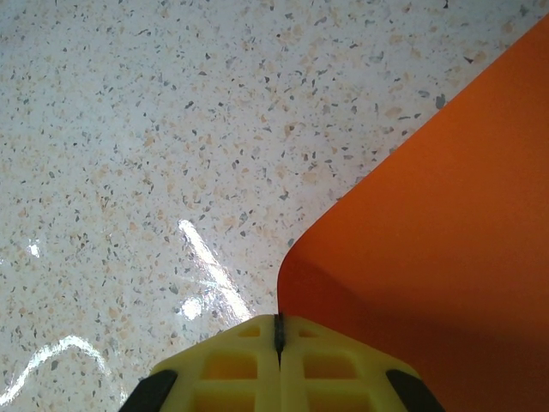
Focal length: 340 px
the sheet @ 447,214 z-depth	9.5 centimeters
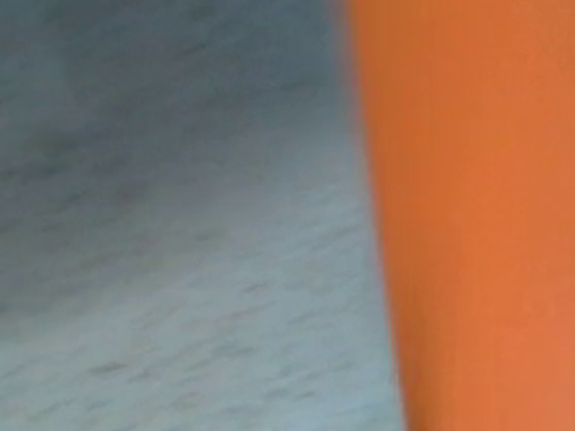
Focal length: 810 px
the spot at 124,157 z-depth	20.9 centimeters
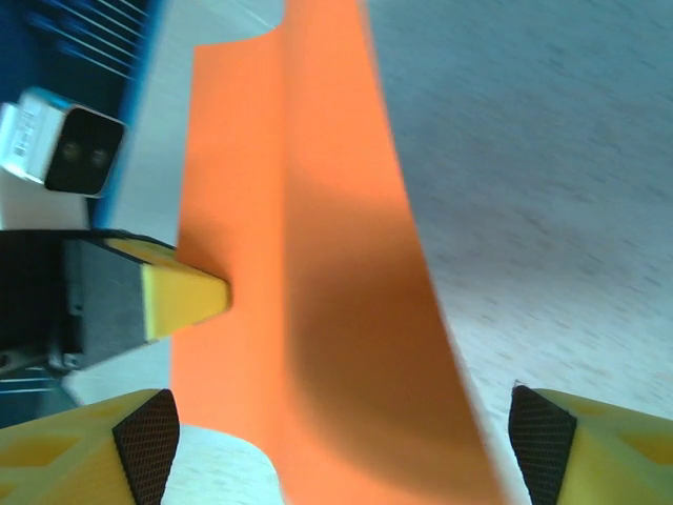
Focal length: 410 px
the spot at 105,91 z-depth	66.8 centimeters
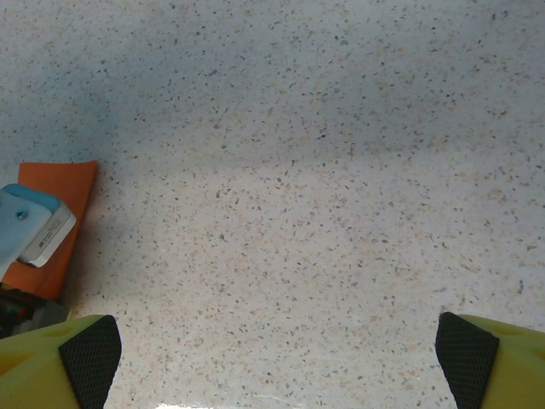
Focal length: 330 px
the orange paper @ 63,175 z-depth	28.2 centimeters
